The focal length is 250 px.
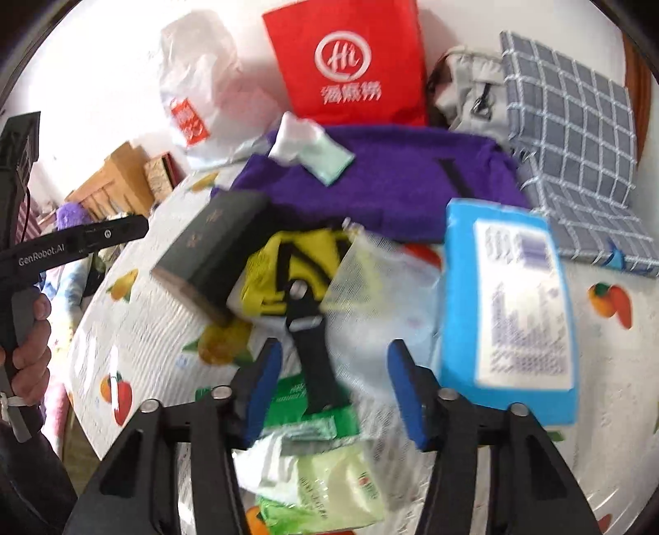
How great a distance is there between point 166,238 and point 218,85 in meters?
0.263

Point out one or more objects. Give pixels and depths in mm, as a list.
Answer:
- blue pack (507, 305): 117 mm
- black strap (313, 354): 156 mm

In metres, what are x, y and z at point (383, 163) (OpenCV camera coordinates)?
(0.066, -0.159, 0.320)

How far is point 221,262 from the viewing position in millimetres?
192

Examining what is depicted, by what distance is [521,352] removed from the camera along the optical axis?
10.1cm

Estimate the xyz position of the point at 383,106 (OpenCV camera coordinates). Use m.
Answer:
(0.075, -0.269, 0.324)

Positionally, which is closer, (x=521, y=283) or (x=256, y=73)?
(x=521, y=283)

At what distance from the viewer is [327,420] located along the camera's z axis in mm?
148

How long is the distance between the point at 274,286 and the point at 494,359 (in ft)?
0.485

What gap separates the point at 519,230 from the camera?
0.143 metres

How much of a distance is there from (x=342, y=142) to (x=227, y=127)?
20.1cm

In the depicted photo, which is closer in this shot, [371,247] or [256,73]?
[371,247]

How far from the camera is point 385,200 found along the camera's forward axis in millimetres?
270

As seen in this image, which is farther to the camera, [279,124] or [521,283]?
[279,124]

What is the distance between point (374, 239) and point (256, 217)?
10.7 cm

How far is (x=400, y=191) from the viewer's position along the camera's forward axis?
0.907ft

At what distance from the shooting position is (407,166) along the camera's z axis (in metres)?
0.306

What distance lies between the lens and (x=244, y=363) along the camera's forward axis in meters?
0.192
